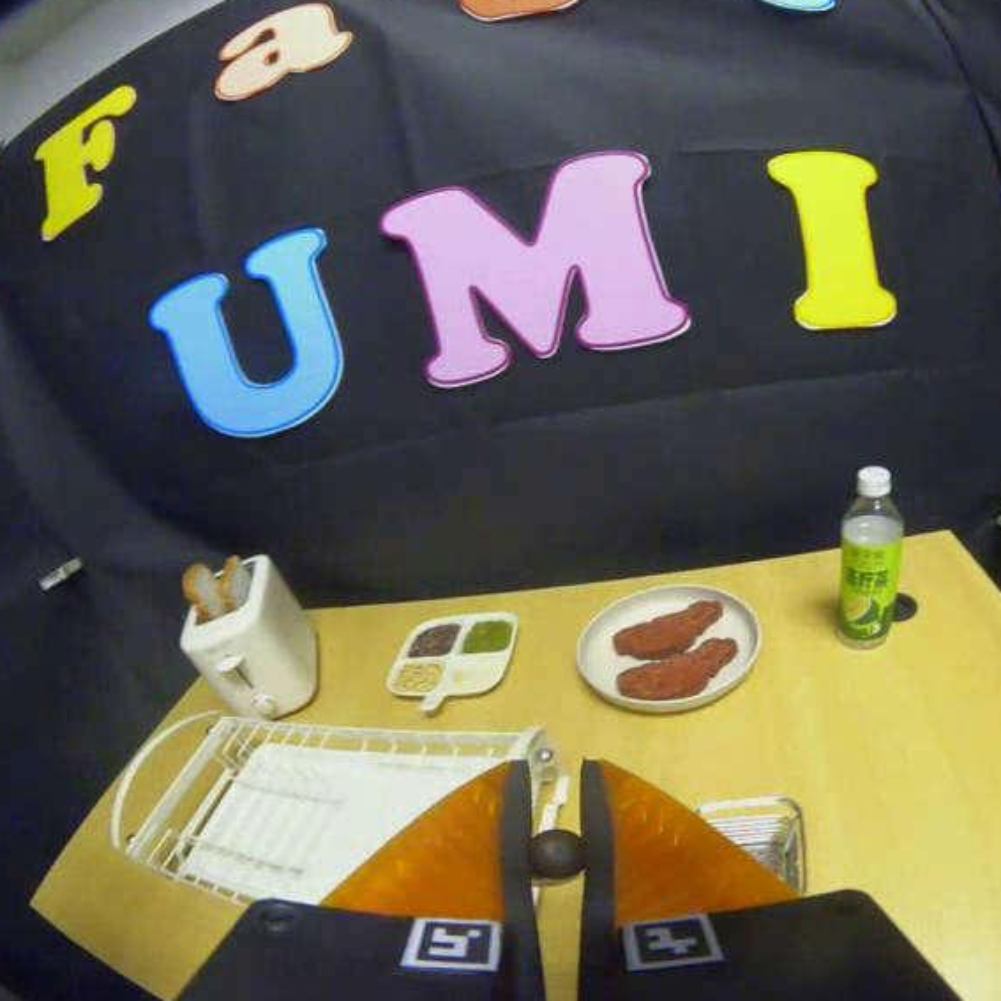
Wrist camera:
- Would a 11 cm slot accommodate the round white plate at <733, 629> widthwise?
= No.
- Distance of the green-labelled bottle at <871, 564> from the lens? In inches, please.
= 19.2
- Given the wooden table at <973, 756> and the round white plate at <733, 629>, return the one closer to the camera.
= wooden table
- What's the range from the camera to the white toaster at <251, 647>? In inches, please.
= 23.5
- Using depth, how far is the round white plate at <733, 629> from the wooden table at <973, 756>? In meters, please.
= 0.311
